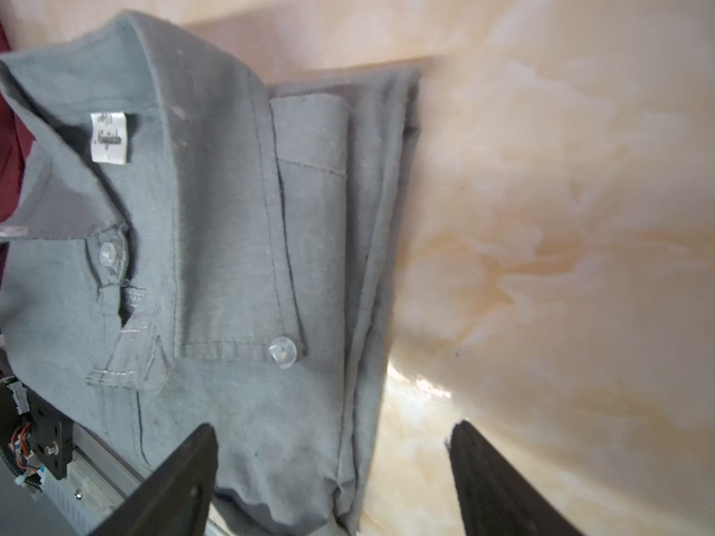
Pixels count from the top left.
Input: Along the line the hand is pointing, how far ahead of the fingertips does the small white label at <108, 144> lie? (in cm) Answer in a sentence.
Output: The forward distance from the fingertips along the tool axis to the small white label at <108, 144> is 10.0 cm.
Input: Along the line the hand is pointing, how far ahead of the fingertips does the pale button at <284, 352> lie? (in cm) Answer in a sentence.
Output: The forward distance from the fingertips along the tool axis to the pale button at <284, 352> is 3.1 cm.
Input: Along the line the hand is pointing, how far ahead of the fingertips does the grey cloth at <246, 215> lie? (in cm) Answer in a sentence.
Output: The forward distance from the fingertips along the tool axis to the grey cloth at <246, 215> is 5.2 cm.
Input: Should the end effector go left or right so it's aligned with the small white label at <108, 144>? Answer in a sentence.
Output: To grasp the small white label at <108, 144>, the jaws have to slide left.
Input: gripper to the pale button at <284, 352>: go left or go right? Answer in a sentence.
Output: The pale button at <284, 352> is positioned to the gripper's left.
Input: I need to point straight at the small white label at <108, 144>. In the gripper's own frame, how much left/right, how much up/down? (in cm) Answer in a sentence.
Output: To line the gripper up with the small white label at <108, 144> in its own frame, it should move 10.9 cm left and 7.3 cm up.
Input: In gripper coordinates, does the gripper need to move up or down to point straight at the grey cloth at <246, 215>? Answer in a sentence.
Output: To aim directly at the grey cloth at <246, 215>, the end effector must shift, in its own frame, up.
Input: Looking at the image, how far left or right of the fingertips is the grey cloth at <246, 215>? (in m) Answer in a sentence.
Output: The left/right displacement of the grey cloth at <246, 215> relative to the tool tip is 0.032 m left.
